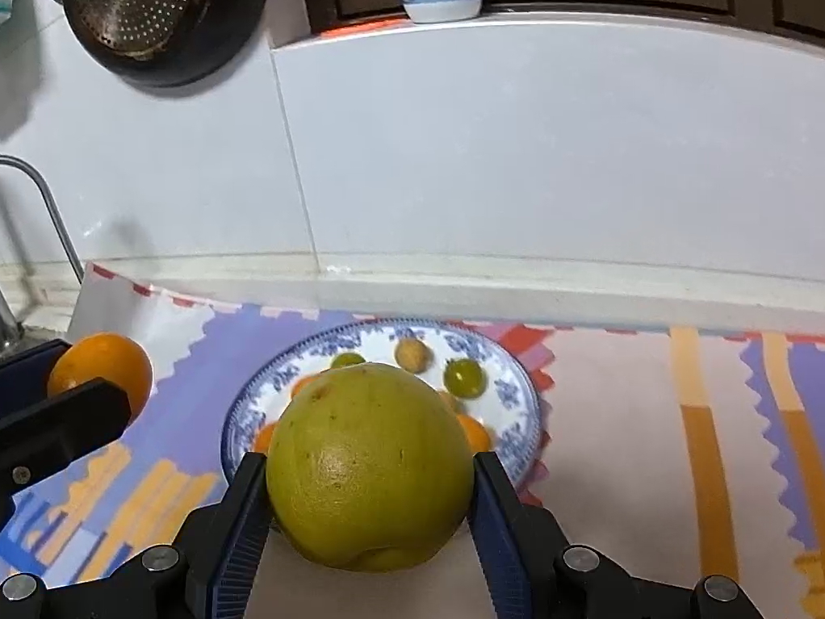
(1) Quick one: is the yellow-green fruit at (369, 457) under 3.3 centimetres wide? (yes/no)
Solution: no
